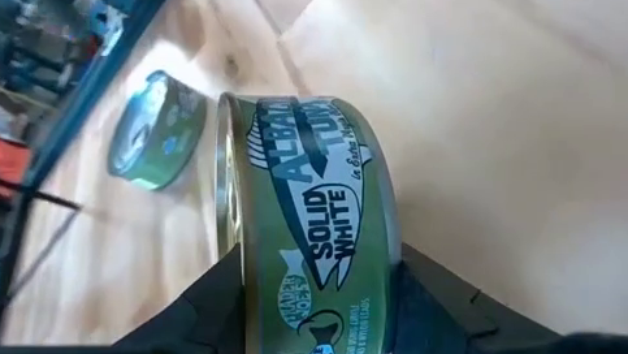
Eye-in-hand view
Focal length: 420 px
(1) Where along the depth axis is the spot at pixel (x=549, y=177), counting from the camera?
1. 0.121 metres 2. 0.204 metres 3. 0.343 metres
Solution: 1
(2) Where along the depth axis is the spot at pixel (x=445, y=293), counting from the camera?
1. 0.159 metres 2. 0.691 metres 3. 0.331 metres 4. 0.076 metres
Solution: 4
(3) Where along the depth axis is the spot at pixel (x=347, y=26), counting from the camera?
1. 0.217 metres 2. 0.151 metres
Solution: 1
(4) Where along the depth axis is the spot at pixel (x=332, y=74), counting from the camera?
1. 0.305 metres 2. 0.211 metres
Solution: 2
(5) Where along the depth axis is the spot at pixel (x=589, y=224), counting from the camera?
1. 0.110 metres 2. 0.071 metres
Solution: 1
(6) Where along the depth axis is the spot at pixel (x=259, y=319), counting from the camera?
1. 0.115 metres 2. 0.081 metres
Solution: 2
